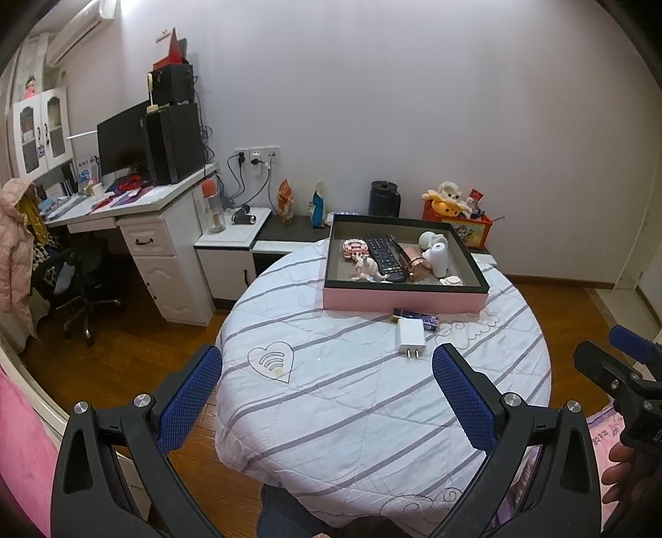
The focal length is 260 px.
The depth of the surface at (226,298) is 1.31 m.
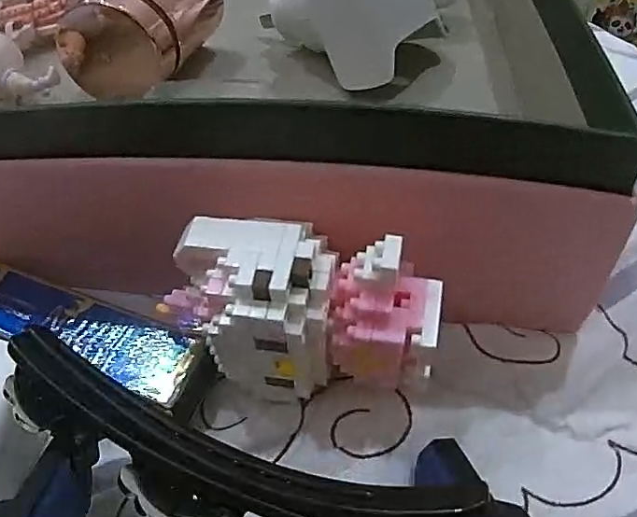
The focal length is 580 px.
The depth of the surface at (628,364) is 0.13 m.
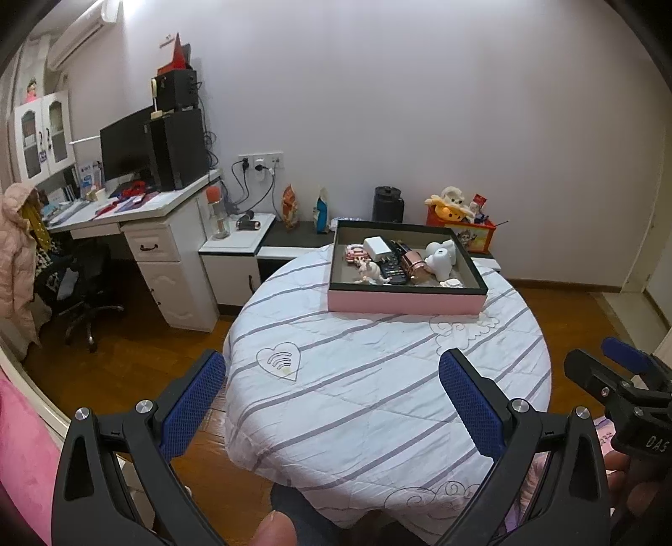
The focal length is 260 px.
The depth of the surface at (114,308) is 1.27 m.
